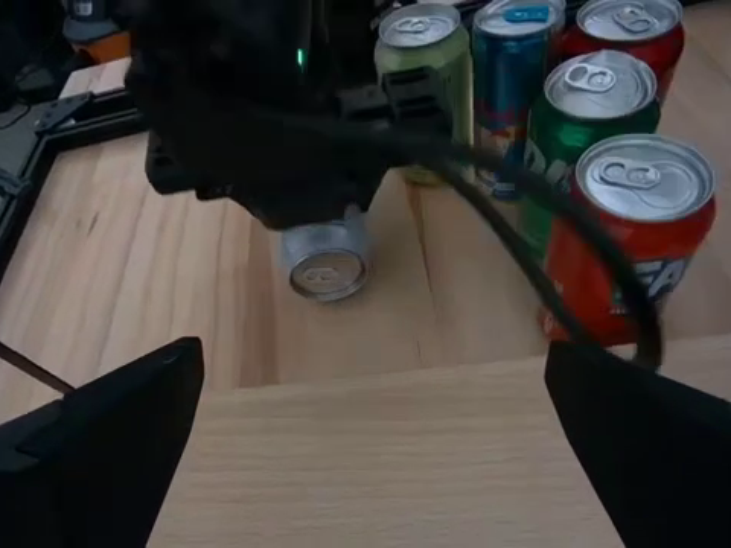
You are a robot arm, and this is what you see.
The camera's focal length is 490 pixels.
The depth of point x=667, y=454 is 0.078m.
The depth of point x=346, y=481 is 0.243m.
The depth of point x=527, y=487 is 0.229m.
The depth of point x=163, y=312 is 0.382m.
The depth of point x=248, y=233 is 0.416m.
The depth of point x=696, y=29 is 0.473m.
